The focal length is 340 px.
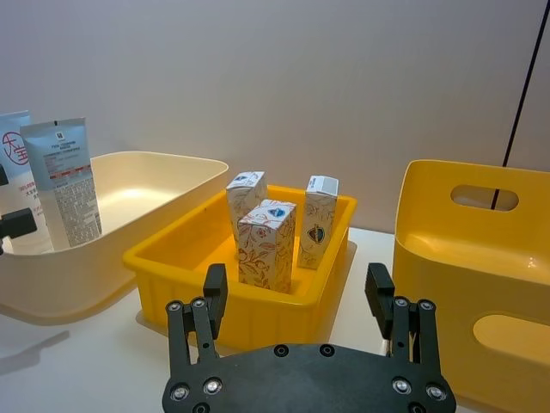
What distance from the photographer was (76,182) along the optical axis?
0.370m

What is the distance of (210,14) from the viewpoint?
0.493m

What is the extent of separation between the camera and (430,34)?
0.408 m

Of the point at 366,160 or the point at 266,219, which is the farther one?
the point at 366,160

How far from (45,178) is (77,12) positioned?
391 millimetres

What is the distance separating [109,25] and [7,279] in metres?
0.452

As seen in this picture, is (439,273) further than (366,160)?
No

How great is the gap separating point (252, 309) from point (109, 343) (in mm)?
141

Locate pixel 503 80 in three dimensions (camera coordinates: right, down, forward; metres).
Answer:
(0.271, -0.151, 0.400)

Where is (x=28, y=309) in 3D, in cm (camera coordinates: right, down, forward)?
(-23.2, 9.6, 31.3)

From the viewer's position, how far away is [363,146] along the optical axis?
485 mm

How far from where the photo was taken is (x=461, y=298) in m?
0.212

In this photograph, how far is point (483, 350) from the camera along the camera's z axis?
22.3cm

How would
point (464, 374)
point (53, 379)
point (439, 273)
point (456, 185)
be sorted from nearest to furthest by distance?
point (439, 273), point (464, 374), point (53, 379), point (456, 185)

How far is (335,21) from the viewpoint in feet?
1.439

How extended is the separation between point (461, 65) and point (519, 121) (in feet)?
0.322

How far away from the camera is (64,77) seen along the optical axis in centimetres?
63.6

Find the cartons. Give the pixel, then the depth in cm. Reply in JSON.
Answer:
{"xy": [266, 245], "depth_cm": 29.4}
